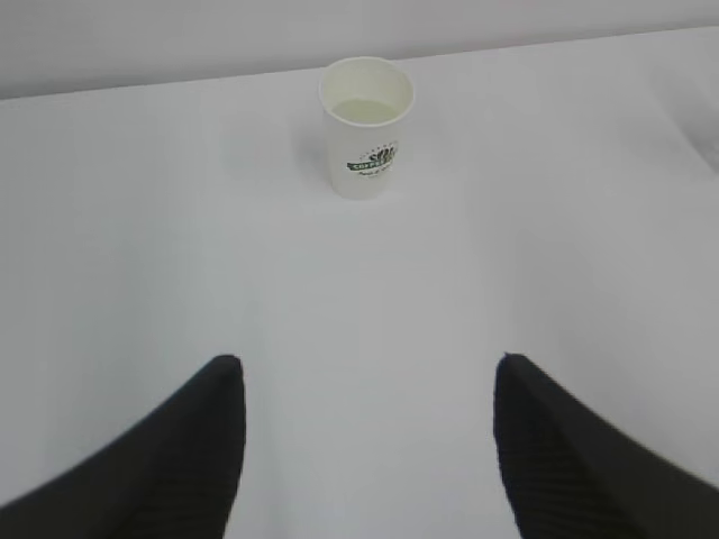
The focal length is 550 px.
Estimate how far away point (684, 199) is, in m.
0.58
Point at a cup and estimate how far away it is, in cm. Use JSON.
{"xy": [365, 92], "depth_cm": 52.5}
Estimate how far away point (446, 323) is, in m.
0.48
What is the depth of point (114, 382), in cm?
43.9
